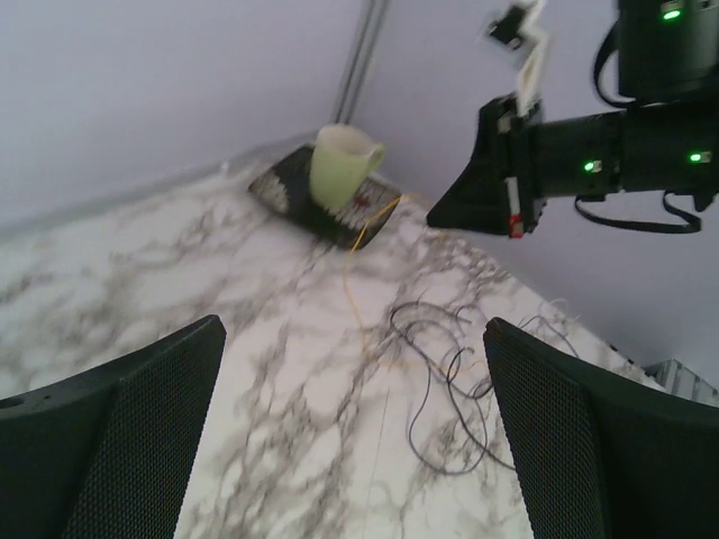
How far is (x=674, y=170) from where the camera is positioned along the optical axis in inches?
10.74

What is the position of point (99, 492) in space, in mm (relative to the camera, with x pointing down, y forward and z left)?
(41, 80, 48)

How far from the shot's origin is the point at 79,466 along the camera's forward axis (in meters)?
0.074

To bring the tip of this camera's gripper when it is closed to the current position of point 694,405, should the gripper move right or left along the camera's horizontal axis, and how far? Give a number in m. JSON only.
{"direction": "right", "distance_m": 0.066}

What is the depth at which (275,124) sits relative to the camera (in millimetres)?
779

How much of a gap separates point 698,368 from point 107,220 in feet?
2.950

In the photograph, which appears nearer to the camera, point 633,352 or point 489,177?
point 489,177

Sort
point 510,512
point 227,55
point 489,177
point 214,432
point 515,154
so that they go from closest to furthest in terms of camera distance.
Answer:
point 515,154, point 489,177, point 214,432, point 510,512, point 227,55

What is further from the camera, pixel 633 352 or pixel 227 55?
pixel 633 352

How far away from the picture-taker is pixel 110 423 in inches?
3.26

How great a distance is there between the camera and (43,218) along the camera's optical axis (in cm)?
52.9

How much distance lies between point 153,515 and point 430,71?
0.782 meters

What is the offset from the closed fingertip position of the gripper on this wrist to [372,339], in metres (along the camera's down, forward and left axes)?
(0.067, 0.398, -0.023)

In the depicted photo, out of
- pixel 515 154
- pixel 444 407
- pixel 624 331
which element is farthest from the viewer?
pixel 624 331

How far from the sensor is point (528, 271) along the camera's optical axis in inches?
31.59

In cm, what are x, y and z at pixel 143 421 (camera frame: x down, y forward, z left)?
(3.3, 9.5, 4.7)

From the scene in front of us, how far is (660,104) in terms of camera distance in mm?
271

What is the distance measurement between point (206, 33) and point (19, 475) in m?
0.619

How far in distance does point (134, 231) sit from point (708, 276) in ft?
2.626

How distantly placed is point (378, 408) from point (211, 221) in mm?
334

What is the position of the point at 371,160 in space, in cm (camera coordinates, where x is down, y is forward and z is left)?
(-16.2, 64.2, -1.8)

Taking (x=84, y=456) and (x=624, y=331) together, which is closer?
(x=84, y=456)

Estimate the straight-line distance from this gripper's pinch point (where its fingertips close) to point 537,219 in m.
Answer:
0.234

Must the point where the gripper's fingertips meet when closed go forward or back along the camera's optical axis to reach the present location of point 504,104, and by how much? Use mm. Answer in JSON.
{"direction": "forward", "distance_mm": 161}

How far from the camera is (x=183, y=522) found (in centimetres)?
36.0

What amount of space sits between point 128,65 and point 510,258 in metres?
0.662

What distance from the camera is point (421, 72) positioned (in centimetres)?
76.2
